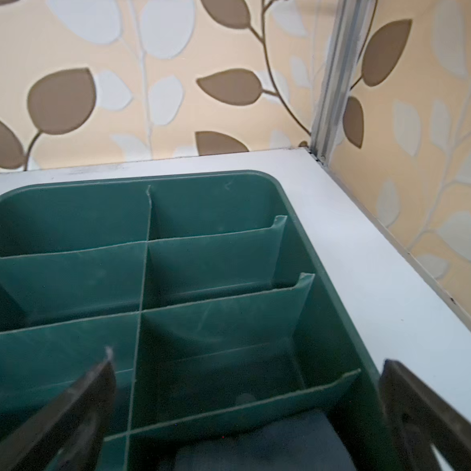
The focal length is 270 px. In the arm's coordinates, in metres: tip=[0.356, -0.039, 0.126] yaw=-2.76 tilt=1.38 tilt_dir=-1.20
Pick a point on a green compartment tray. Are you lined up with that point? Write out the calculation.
Green compartment tray: pixel (174, 271)
Spot straight below the gripper: (236, 443)
Gap right in the picture ≈ -0.054 m
Gap up in the picture ≈ 0.114 m
Picture right, in the arm's axes = (cos(yaw), sin(yaw)) = (cos(-2.76), sin(-2.76)) = (-0.928, -0.372)
Picture up, in the arm's axes = (-sin(yaw), cos(yaw)) = (0.372, -0.928)
Move = gap right × picture right + gap up × picture up = -0.054 × (-0.928, -0.372) + 0.114 × (0.372, -0.928) = (0.093, -0.086) m
Target = tip + move = (0.356, -0.039) + (0.093, -0.086) = (0.449, -0.125) m
Length of the move = √(0.093² + (-0.086)²) = 0.127 m
Lined up (within 0.02 m)? 0.127 ≥ 0.02, so no
